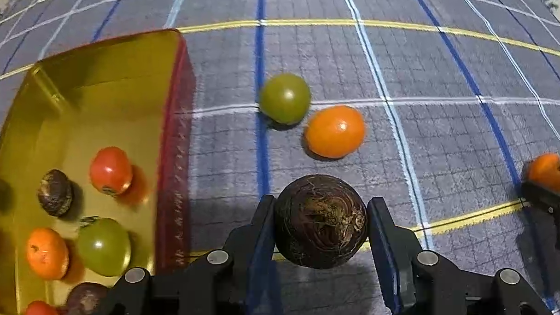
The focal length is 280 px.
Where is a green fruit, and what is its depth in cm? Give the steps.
Pixel: (285, 94)
Edge pixels: (264, 83), (307, 112)
Size in pixels = sqrt((307 - 264)^2 + (112 - 83)^2) = 52 px
True size: about 3.5 cm
Distance = focal length * true size / size in pixels = 280 * 3.5 / 52 = 18.8 cm
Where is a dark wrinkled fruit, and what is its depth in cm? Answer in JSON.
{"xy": [321, 224], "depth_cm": 9.6}
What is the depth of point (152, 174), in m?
0.174
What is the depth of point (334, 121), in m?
0.177
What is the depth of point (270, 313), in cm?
13.7
